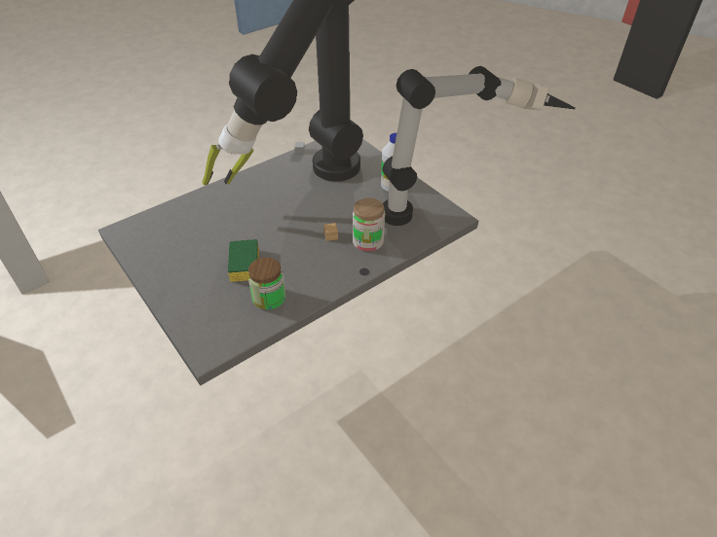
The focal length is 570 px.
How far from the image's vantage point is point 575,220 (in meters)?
2.472

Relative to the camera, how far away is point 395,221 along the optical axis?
1.449m

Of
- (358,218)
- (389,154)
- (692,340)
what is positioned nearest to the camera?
(358,218)

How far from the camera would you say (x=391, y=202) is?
4.717ft

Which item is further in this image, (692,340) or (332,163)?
(692,340)

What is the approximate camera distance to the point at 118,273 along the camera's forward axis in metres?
2.232

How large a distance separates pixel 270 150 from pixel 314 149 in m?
1.198

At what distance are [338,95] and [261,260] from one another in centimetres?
49.3

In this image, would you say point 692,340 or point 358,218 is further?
point 692,340

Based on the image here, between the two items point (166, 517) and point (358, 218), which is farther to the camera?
point (166, 517)

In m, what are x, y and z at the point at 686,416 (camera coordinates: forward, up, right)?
(1.807, -0.465, 1.025)

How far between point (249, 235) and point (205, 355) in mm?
373

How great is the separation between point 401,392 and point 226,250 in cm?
79.6

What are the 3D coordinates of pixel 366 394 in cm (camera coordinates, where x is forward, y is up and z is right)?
(185.4, -41.0, 2.7)

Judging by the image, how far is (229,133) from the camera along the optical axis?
127.8 centimetres

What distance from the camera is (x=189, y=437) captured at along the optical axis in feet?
5.714

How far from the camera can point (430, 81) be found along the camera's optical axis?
124.9 centimetres

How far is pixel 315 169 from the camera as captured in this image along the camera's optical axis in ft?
5.264

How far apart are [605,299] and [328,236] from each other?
1.257 meters

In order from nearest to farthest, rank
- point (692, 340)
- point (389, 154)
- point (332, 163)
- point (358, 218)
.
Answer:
point (358, 218), point (389, 154), point (332, 163), point (692, 340)

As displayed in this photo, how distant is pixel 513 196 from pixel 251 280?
5.574 ft

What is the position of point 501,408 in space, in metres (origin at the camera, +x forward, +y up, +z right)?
(1.823, -0.444, 0.453)

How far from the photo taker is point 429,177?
2686 millimetres
